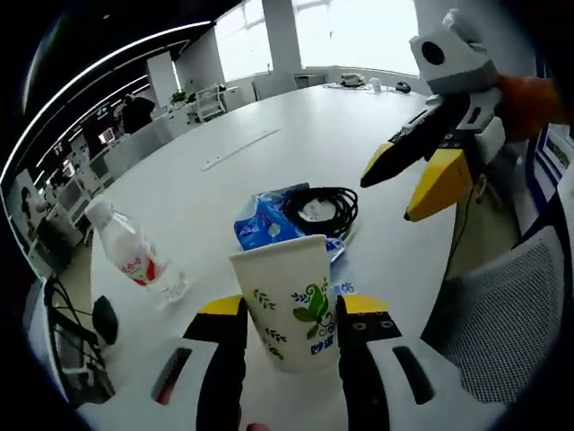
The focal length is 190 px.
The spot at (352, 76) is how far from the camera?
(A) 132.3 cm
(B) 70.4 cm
(A) 132.3 cm

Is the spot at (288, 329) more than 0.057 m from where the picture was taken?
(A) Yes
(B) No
(A) Yes

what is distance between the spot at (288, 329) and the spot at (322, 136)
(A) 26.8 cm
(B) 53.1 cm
(B) 53.1 cm

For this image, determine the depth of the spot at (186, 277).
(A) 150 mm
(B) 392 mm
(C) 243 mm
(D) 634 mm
(C) 243 mm

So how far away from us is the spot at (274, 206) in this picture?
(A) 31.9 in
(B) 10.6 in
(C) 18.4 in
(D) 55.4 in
(B) 10.6 in

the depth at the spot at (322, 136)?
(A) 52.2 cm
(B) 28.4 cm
(A) 52.2 cm

